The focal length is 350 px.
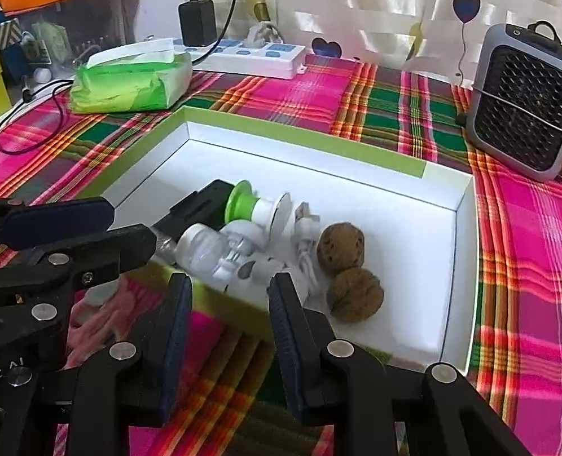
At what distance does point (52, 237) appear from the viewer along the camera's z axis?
12.6 cm

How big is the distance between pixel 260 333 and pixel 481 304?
0.454ft

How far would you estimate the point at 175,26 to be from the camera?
526mm

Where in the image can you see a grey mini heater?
[528, 101]

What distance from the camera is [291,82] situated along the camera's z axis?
402 mm

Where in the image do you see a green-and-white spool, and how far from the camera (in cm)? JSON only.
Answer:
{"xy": [255, 205], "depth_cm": 20.7}

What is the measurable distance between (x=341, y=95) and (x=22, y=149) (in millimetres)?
371

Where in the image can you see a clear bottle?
(201, 250)

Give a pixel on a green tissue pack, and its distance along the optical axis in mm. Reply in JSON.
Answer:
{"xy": [131, 81], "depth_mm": 333}

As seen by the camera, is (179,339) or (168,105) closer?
(179,339)

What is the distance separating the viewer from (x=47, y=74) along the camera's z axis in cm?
43.6

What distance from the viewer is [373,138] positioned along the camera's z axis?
0.312 metres

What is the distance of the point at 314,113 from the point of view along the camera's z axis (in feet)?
1.128

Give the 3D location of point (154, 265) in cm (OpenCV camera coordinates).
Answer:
(-6.3, 1.9, 16.6)

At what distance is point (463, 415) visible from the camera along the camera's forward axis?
63mm

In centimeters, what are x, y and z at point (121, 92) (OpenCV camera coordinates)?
(-17.1, -14.8, 32.9)

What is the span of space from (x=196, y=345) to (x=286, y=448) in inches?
2.80

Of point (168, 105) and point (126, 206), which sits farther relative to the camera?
point (168, 105)

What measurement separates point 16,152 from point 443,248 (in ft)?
1.350

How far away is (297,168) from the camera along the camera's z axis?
27.0 cm
